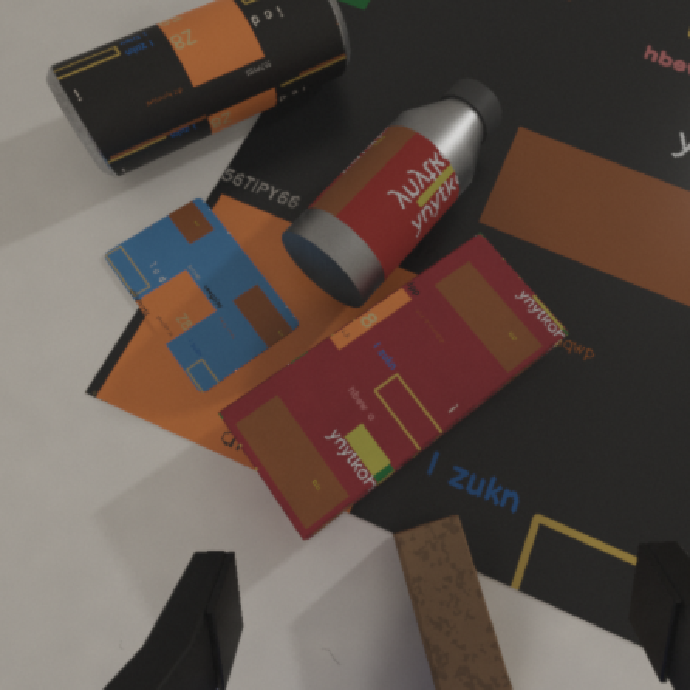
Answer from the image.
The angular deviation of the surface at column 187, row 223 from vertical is 90 deg.
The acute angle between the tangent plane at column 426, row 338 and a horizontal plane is 0 deg.
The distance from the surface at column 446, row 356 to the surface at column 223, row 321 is 4.1 inches.
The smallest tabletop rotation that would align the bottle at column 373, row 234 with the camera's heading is 44 deg.
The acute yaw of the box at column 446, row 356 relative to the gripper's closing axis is 36 deg.
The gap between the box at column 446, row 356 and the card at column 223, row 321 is 0.7 inches.
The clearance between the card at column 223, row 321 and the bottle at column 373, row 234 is 0.6 inches.
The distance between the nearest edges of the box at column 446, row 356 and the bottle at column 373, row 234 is 0.2 inches.
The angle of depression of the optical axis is 73 deg.
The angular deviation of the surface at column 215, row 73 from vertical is 43 deg.
